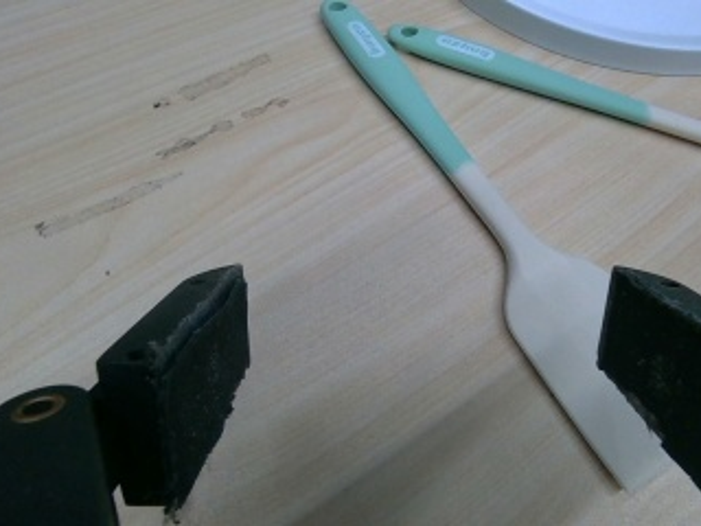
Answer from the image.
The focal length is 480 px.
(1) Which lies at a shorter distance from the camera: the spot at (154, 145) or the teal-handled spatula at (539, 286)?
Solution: The teal-handled spatula at (539, 286).
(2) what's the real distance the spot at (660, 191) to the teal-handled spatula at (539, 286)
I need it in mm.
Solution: Around 64mm.
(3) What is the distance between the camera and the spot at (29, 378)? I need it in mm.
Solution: Around 136mm.
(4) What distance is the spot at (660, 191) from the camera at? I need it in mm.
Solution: Around 162mm.
